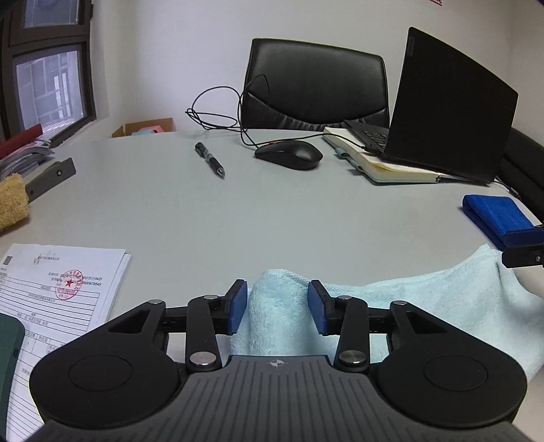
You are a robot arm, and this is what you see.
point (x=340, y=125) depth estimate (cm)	78.2
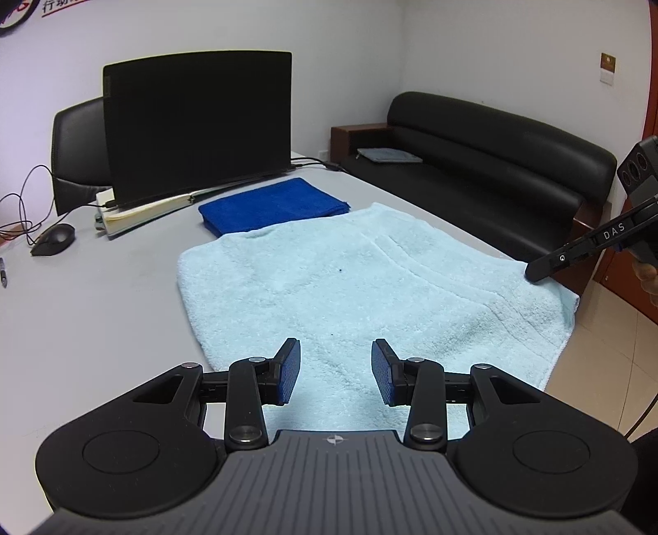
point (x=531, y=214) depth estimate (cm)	138.5
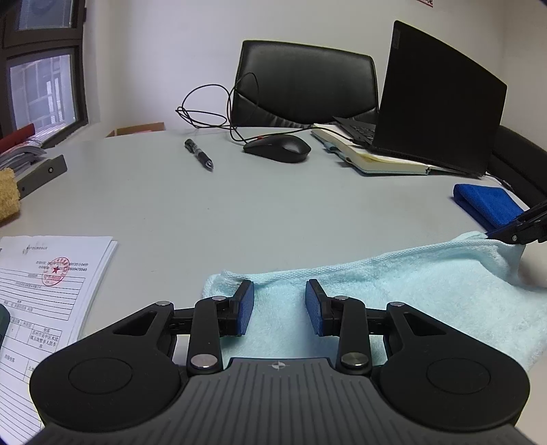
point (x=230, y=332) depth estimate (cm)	9.9
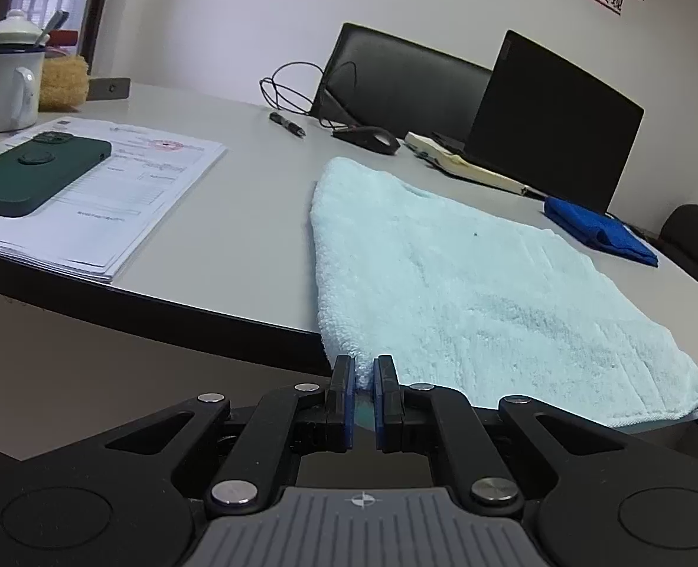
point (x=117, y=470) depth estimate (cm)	6.3
